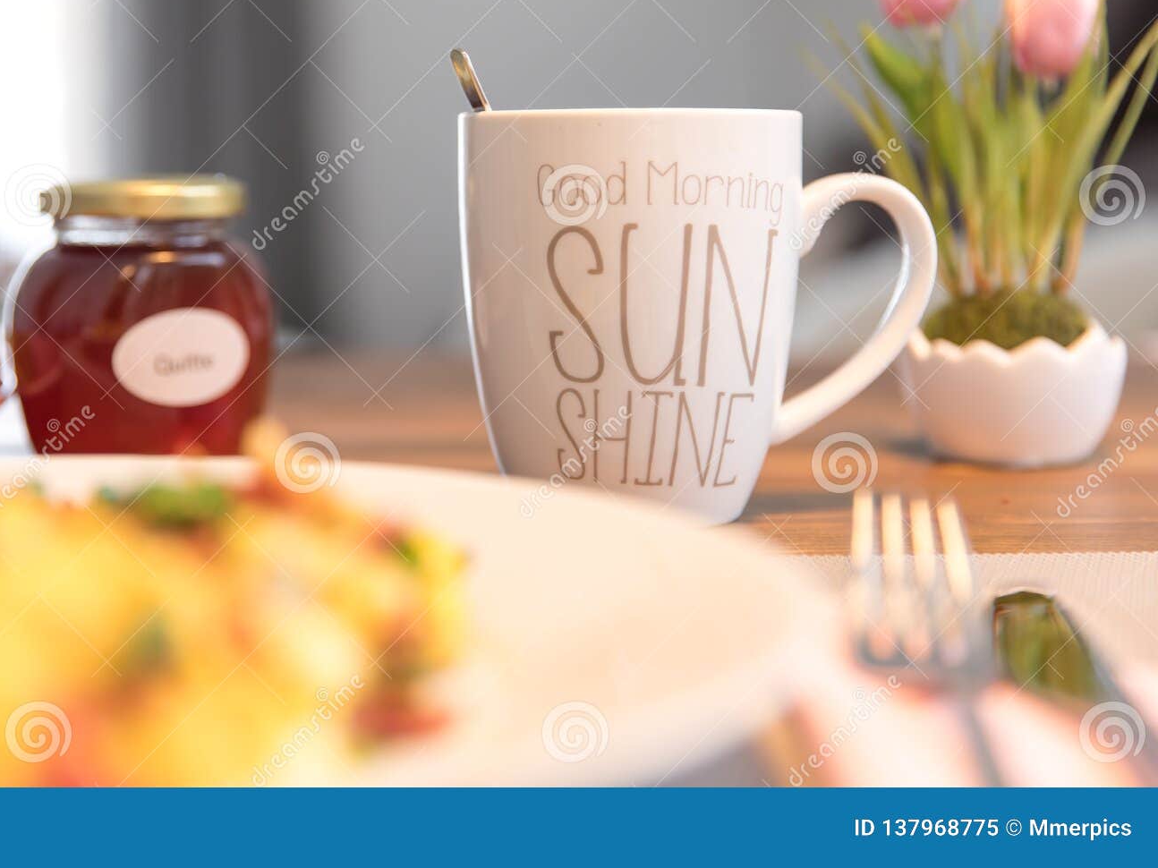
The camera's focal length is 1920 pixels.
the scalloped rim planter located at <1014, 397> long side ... 3 inches
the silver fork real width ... 1 inch
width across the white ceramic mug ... 5 inches
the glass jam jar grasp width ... 3 inches
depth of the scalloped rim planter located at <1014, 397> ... 24 inches
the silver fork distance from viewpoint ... 17 inches
